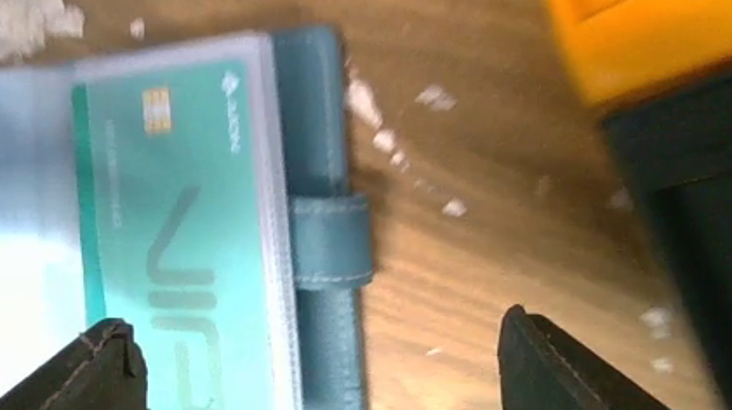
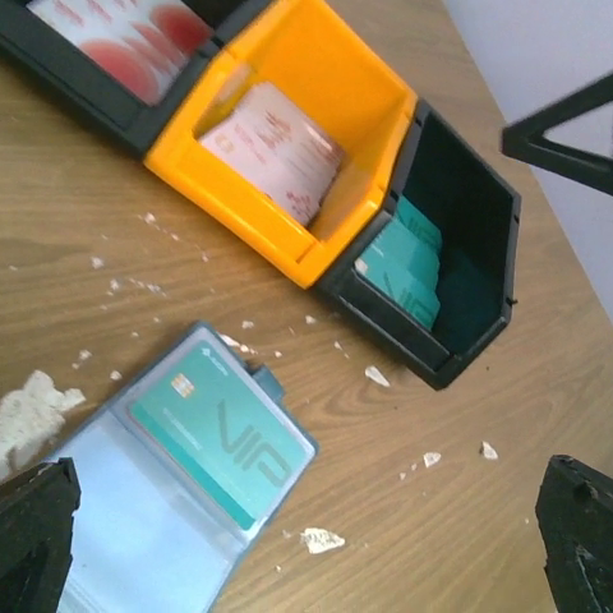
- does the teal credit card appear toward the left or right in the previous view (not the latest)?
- left
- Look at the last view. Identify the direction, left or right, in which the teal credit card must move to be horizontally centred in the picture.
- right
